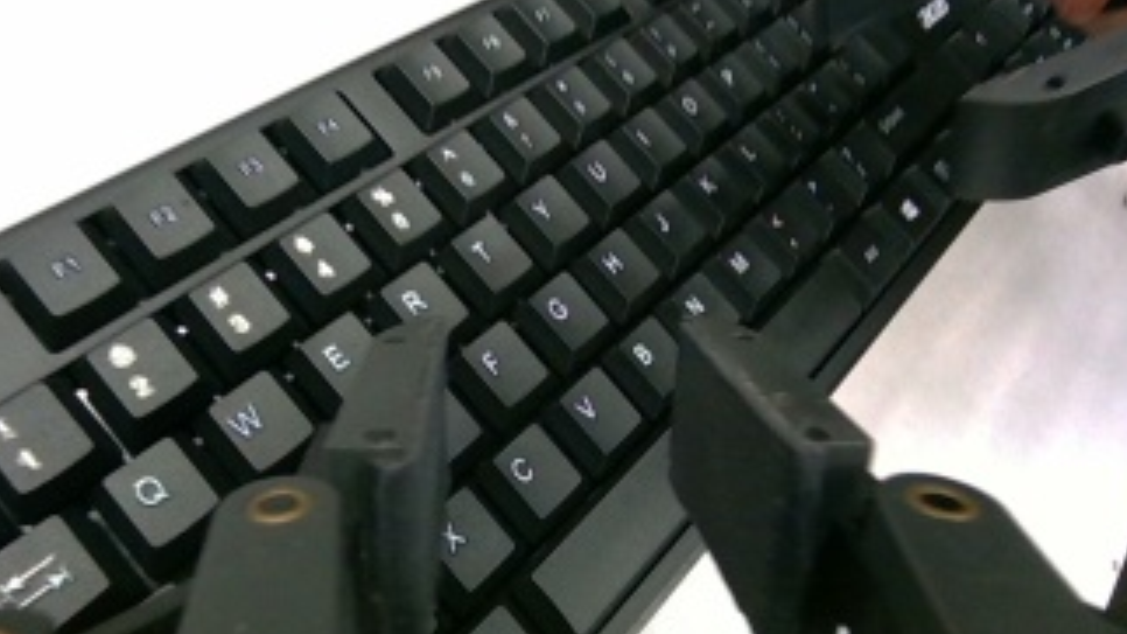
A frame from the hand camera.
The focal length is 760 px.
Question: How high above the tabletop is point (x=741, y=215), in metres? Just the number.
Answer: 0.018

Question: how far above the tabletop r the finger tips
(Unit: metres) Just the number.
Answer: 0.053

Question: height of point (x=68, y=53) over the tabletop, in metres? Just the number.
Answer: 0.000

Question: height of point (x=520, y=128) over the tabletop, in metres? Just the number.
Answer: 0.022

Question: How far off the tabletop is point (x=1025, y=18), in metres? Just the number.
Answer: 0.019

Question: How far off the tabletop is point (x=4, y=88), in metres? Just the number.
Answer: 0.000

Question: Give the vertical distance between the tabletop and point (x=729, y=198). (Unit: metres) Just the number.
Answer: 0.021

